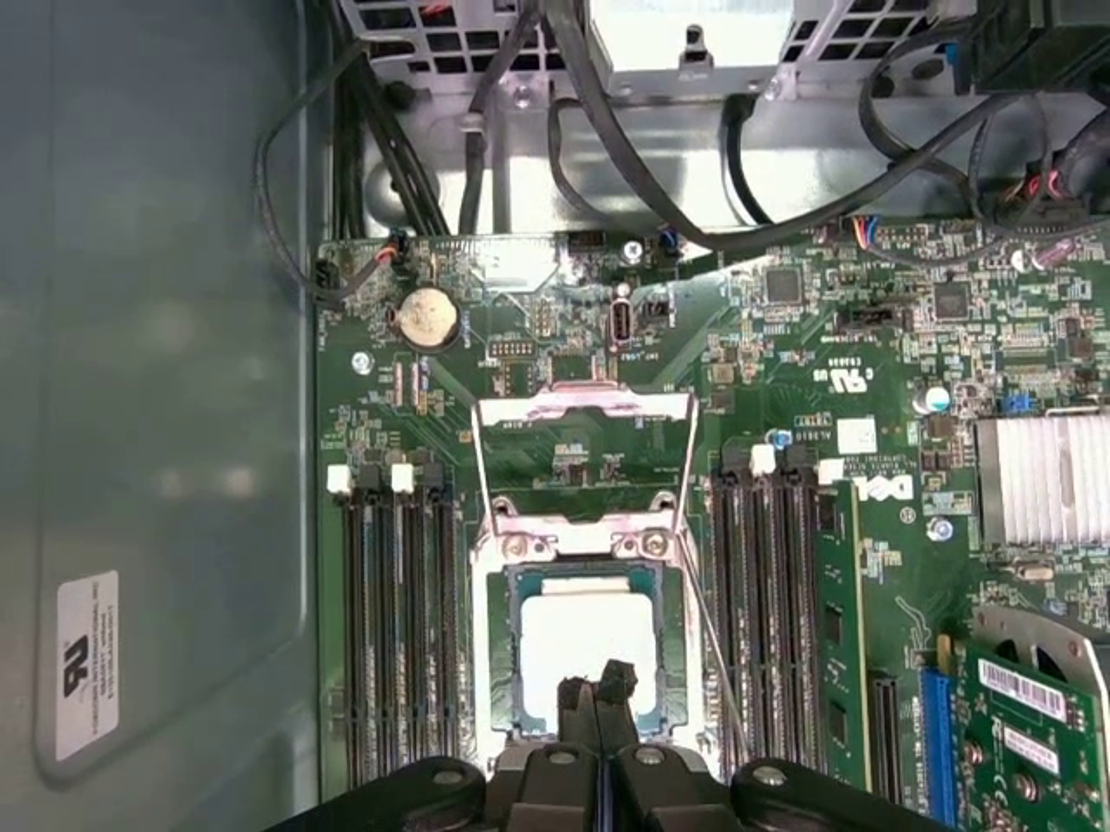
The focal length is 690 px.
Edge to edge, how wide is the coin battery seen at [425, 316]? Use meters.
0.022 meters.

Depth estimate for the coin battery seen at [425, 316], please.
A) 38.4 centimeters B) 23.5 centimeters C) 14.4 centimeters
B

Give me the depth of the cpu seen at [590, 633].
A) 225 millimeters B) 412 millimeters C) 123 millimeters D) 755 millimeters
A

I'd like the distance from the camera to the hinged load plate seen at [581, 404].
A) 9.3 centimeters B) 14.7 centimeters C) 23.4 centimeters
C

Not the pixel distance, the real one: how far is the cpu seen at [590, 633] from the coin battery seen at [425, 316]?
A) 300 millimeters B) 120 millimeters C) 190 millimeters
B

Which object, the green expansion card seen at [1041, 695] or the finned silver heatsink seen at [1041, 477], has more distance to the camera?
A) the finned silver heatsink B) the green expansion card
A

